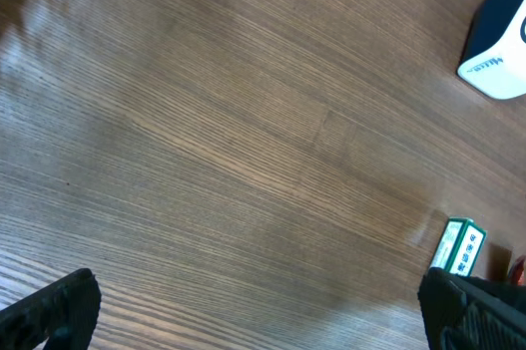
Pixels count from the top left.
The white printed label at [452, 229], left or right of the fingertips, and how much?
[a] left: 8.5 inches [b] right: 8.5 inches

[b] right: 8.5 inches

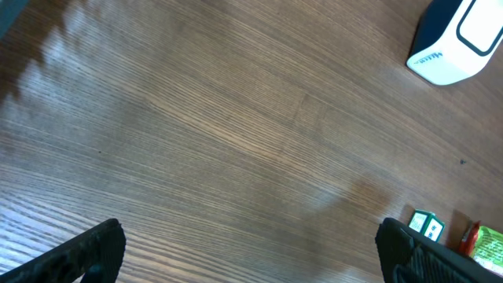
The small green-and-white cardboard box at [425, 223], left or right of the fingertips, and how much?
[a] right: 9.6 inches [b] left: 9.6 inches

[a] right: 9.6 inches

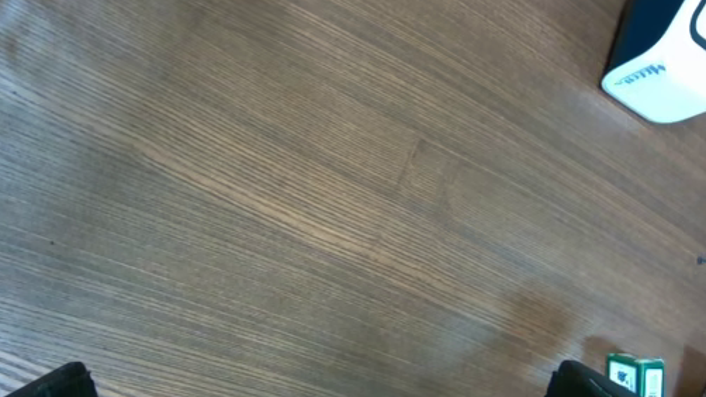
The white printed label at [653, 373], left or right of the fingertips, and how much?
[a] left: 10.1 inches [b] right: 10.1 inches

[b] right: 10.1 inches

